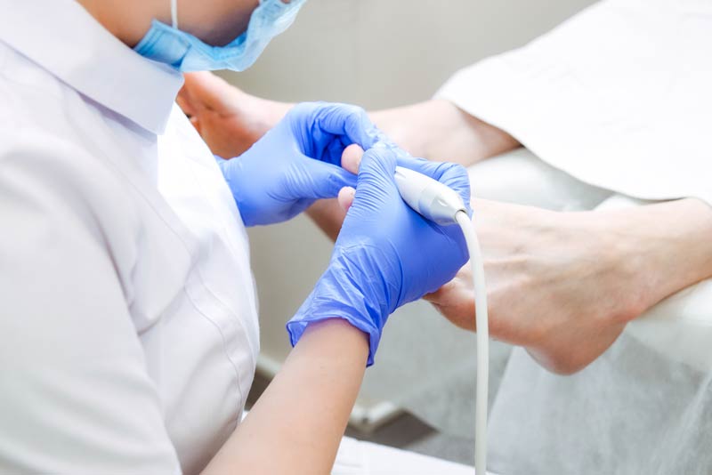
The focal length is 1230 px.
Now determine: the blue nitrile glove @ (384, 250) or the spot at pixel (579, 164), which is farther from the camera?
the spot at pixel (579, 164)
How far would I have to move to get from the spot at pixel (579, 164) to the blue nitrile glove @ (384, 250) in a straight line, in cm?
around 37.1cm
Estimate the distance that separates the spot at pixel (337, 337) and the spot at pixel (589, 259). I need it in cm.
around 31.6cm
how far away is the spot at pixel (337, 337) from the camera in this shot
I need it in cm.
around 86.6cm
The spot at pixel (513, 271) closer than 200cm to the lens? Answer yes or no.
yes
